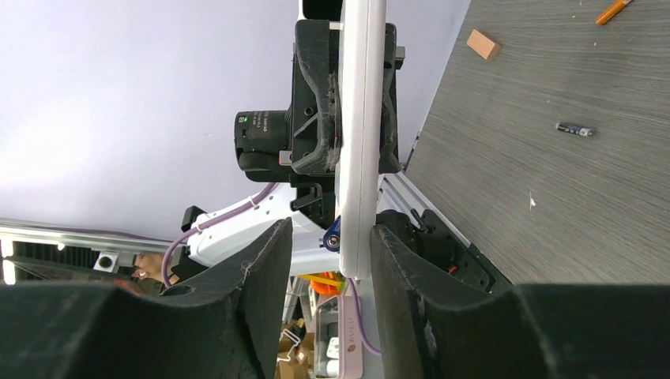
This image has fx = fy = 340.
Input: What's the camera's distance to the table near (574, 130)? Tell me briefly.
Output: It's roughly 37.4 centimetres from the lens.
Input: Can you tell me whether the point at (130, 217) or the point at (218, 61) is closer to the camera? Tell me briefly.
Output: The point at (218, 61), it seems.
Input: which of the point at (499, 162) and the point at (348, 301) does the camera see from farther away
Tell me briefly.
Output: Probably the point at (348, 301).
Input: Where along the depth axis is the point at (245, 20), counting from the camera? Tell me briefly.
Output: Depth: 60.4 centimetres.
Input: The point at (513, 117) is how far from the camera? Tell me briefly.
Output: I'd estimate 47.0 centimetres.
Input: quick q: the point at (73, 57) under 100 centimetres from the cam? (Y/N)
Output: Y
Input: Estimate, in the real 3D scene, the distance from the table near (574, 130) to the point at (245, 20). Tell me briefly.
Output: roughly 53.8 centimetres
